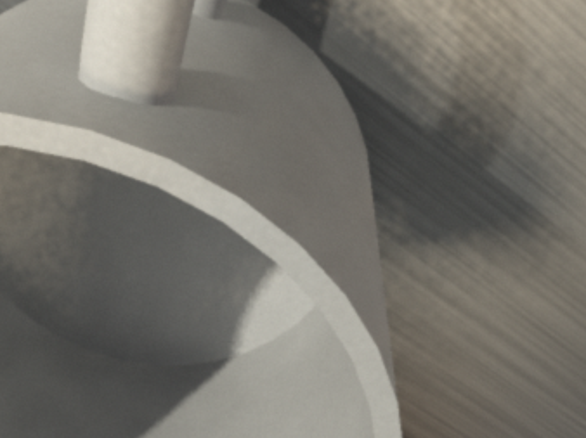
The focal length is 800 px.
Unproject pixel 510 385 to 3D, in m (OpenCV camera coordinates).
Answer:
(0.050, 0.039, 0.181)

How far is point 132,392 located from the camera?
6.59 inches

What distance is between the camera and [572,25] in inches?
5.74

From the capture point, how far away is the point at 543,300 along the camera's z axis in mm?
171

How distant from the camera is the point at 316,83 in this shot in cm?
13.4

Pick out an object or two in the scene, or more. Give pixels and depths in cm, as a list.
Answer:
- mug (111,298): 17.0 cm

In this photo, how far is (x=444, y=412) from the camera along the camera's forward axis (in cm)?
18.5

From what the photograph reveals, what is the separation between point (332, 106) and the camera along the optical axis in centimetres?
13.4

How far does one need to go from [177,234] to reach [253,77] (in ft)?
0.194

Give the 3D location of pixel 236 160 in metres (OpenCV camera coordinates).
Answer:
(-0.006, -0.006, 0.084)

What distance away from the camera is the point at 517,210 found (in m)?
0.162

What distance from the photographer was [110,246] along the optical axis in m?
0.165
